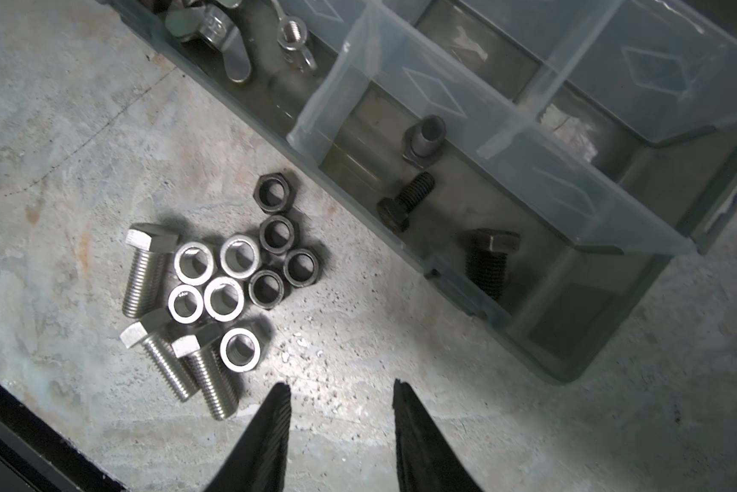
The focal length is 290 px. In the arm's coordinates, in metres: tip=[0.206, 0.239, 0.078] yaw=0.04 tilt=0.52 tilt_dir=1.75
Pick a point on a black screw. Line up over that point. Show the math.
Black screw: pixel (394, 208)
Where the gripper would land: (346, 333)
Error right in the image: about 0.026 m
Error up in the image: about 0.065 m
Image right, in the arm's axes = (cos(yaw), sin(yaw)) = (cos(0.04), sin(0.04)) = (0.999, 0.040)
Image up, in the arm's axes = (-sin(yaw), cos(yaw)) = (-0.040, 0.999)
Move = error right * image right + error up * image up = 0.026 * (0.999, 0.040) + 0.065 * (-0.040, 0.999) = (0.023, 0.066) m
Goal = tip + move = (0.206, 0.239) + (0.023, 0.066) = (0.229, 0.305) m
Distance to move = sqrt(0.023^2 + 0.066^2) = 0.070 m
Lined up already (within 0.02 m)? 0.070 >= 0.02, so no
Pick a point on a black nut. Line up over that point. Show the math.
Black nut: pixel (272, 203)
Where the gripper would land: (346, 333)
Error right in the image: about -0.044 m
Error up in the image: about 0.072 m
Image right, in the arm's axes = (cos(yaw), sin(yaw)) = (cos(0.04), sin(0.04)) = (0.999, 0.040)
Image up, in the arm's axes = (-sin(yaw), cos(yaw)) = (-0.040, 0.999)
Move = error right * image right + error up * image up = -0.044 * (0.999, 0.040) + 0.072 * (-0.040, 0.999) = (-0.047, 0.070) m
Goal = tip + move = (0.206, 0.239) + (-0.047, 0.070) = (0.159, 0.309) m
Distance to move = sqrt((-0.047)^2 + 0.070^2) = 0.084 m
Lined up already (within 0.02 m)? 0.084 >= 0.02, so no
